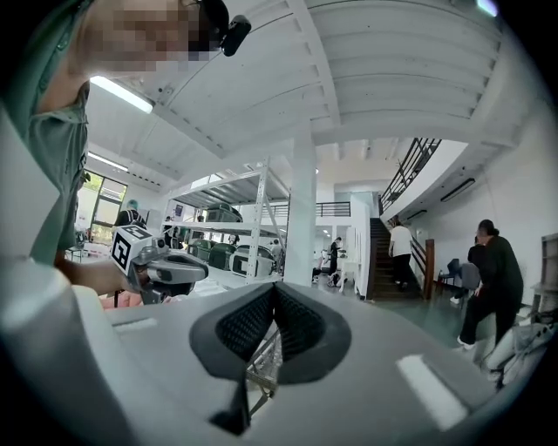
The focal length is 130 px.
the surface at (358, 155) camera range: 5.83m
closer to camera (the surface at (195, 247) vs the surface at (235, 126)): the surface at (195, 247)
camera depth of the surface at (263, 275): 1.07m
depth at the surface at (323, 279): 3.93m
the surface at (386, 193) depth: 4.75m
